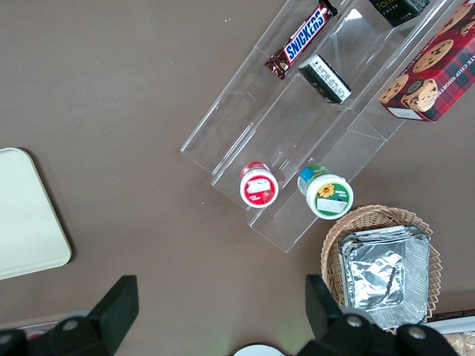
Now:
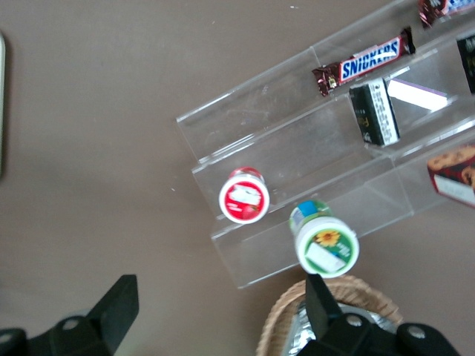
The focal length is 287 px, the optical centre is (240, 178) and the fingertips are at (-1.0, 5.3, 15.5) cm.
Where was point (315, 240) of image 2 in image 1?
[318, 196]
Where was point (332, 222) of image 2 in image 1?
[325, 178]
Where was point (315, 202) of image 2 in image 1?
[311, 167]
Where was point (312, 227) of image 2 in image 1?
[313, 188]
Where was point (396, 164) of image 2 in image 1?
[357, 111]
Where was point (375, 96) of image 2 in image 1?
[318, 69]
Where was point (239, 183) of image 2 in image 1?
[249, 180]
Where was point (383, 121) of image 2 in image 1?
[333, 84]
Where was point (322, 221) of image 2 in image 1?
[318, 180]
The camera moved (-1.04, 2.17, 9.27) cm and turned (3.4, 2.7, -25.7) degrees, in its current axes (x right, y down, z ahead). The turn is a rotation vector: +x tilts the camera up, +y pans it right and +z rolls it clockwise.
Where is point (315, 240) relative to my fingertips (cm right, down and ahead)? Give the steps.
In image 1: (318, 196)
Lens distortion: small
Without the rotation = (318, 196) rotated by (-3.4, -2.7, 25.7) degrees = (286, 241)
Parallax in x = 286 - 315 = -29 px
Pixels from centre = 286 - 240 = 46 px
Depth = (focal length * move right - pixels from centre * move ahead) / parallax = (287 * (-1.04) - 46 * 9.27) / (-29) = (-298.48 - 426.42) / (-29) = -724.9 / (-29) = 25.0 cm
Right of the camera = (x - centre x) * depth / focal length = (315 - 240) * 25.0 / 287 = 6.5 cm
Down from the camera = (y - centre y) * depth / focal length = (240 - 178) * 25.0 / 287 = 5.4 cm
From the fingertips = (right, down, depth) - fingertips = (6.5, 5.4, 25.0) - (-1.0, 5.3, 15.5) = (7.5, 0.1, 9.5) cm
If I closed now, would that point be between the fingertips? no
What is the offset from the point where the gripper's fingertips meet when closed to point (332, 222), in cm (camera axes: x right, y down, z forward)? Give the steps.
In image 1: (325, 178)
Lens distortion: small
Without the rotation = (325, 178) rotated by (-3.4, -2.7, 25.7) degrees = (299, 228)
Parallax in x = 299 - 332 = -33 px
Pixels from centre = 299 - 240 = 59 px
Depth = (focal length * move right - pixels from centre * move ahead) / parallax = (287 * (-1.04) - 59 * 9.27) / (-33) = (-298.48 - 546.93) / (-33) = -845.41 / (-33) = 25.6 cm
Right of the camera = (x - centre x) * depth / focal length = (332 - 240) * 25.6 / 287 = 8.2 cm
Down from the camera = (y - centre y) * depth / focal length = (222 - 178) * 25.6 / 287 = 3.9 cm
From the fingertips = (right, down, depth) - fingertips = (8.2, 3.9, 25.6) - (-1.0, 5.3, 15.5) = (9.2, -1.4, 10.1) cm
If I closed now, would that point be between the fingertips? no
